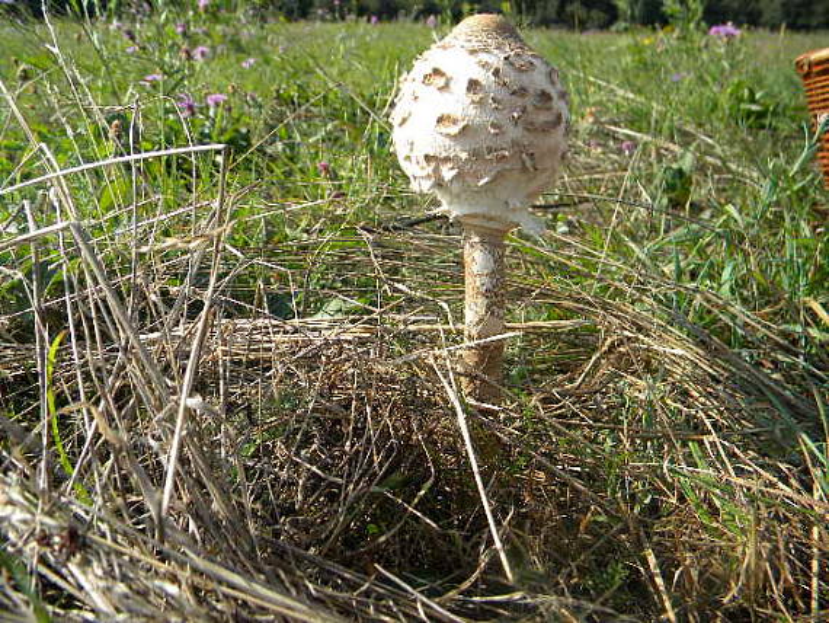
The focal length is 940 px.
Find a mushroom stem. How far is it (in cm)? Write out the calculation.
Position in the image: (483, 312)
Endpoints: (483, 227), (483, 402)
Span in the image = 402 - 227 = 175 px
True span ≈ 8.0 cm
Depth = focal length * true span / span in the image = 940 * 8.0 / 175 = 43.0 cm
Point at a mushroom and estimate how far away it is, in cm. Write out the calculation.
Position in the image: (482, 160)
Endpoints: (479, 15), (487, 402)
Span in the image = sqrt((487 - 479)^2 + (402 - 15)^2) = 387 px
True span ≈ 16.1 cm
Depth = focal length * true span / span in the image = 940 * 16.1 / 387 = 39.1 cm
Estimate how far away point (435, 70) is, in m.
0.389
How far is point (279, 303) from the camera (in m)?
0.529
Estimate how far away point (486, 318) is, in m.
0.432
